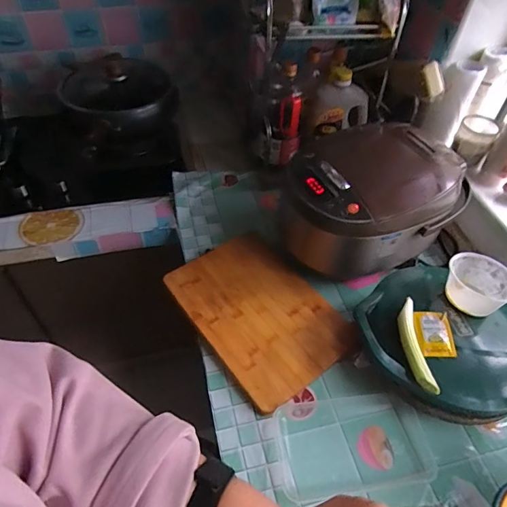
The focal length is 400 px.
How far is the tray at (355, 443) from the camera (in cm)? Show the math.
Opposite edges: (279, 459), (435, 459)
True size: about 25.5 cm
Size in pixels = 435 - 279 = 156 px
Distance = focal length * true size / size in pixels = 400 * 25.5 / 156 = 65.4 cm
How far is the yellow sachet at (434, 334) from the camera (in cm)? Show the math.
Opposite edges: (429, 311), (439, 357)
True size: about 7.8 cm
Size in pixels = sqrt((439 - 429)^2 + (357 - 311)^2) = 47 px
Distance = focal length * true size / size in pixels = 400 * 7.8 / 47 = 66.4 cm
